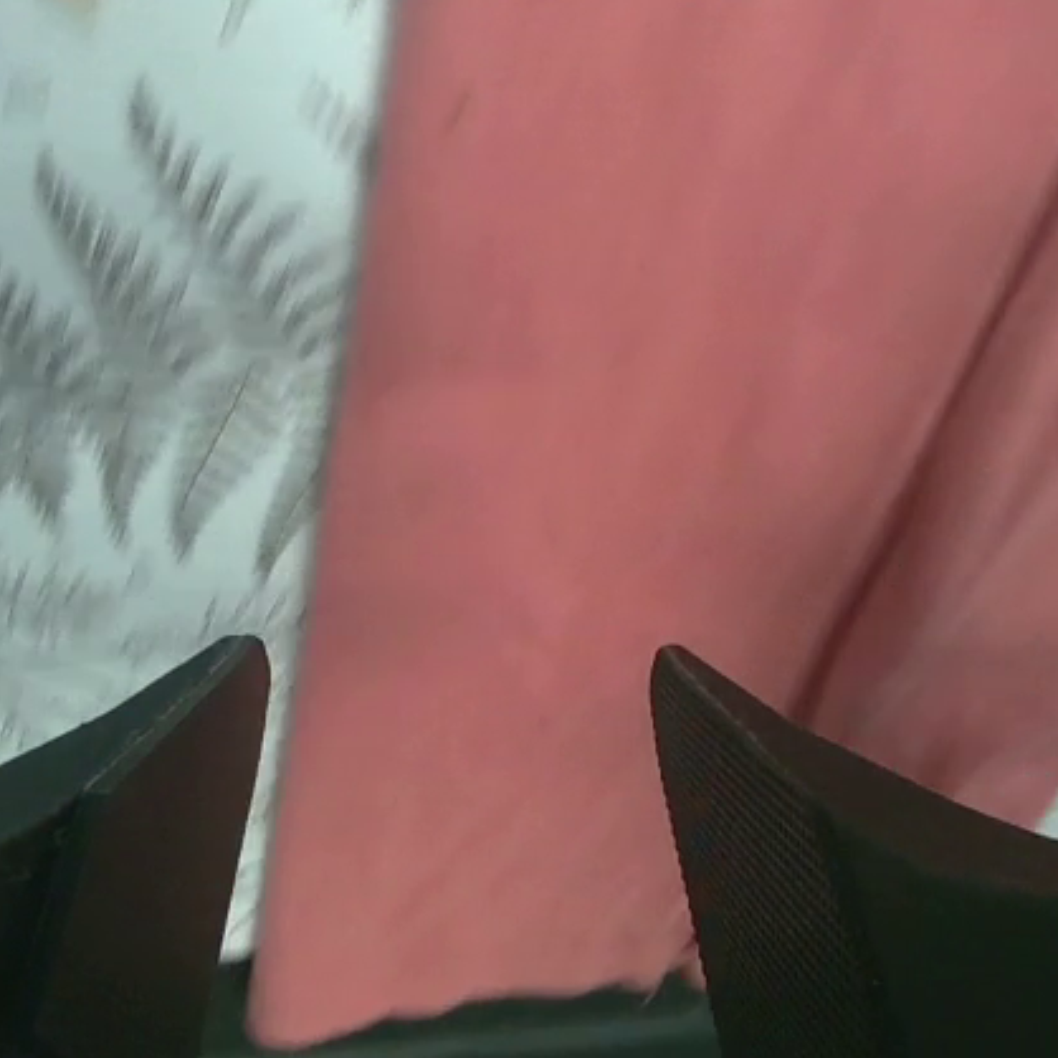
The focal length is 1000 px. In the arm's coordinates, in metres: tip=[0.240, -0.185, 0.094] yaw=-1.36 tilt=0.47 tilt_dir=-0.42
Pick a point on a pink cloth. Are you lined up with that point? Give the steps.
Pink cloth: pixel (823, 337)
Spot straight below the gripper: (358, 472)
Error right in the picture ≈ 0.103 m
Error up in the picture ≈ 0.023 m
Picture right, in the arm's axes = (cos(yaw), sin(yaw)) = (cos(-1.36), sin(-1.36)) = (0.209, -0.978)
Picture up, in the arm's axes = (-sin(yaw), cos(yaw)) = (0.978, 0.209)
Move = error right × picture right + error up × picture up = 0.103 × (0.209, -0.978) + 0.023 × (0.978, 0.209) = (0.044, -0.096) m
New position = tip + move = (0.240, -0.185) + (0.044, -0.096) = (0.284, -0.281) m
Length of the move = √(0.044² + (-0.096)²) = 0.106 m
Lined up (within 0.02 m)? 0.106 ≥ 0.02, so no
